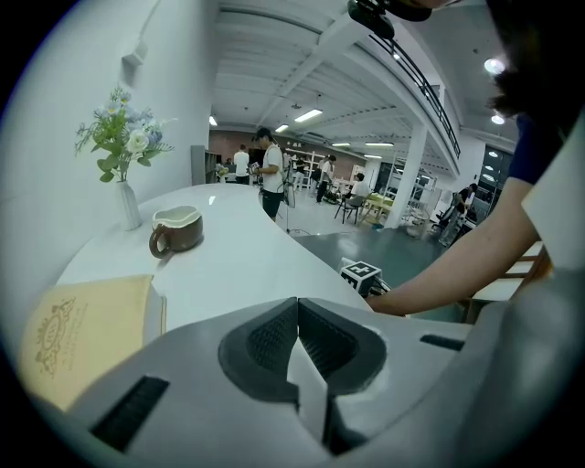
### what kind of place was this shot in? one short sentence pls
It's a large, open indoor workspace with white walls and people in the background.

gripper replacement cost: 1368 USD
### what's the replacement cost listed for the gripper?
1368 USD

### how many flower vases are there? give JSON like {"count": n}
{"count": 1}

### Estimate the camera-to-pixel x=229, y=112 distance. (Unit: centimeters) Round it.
325 centimetres.

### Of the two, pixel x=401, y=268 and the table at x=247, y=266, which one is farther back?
Pixel x=401, y=268.

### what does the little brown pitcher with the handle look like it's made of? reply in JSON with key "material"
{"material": "ceramic"}

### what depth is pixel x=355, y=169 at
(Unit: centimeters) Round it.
473 centimetres.

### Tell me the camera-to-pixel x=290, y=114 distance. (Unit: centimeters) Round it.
335 centimetres.

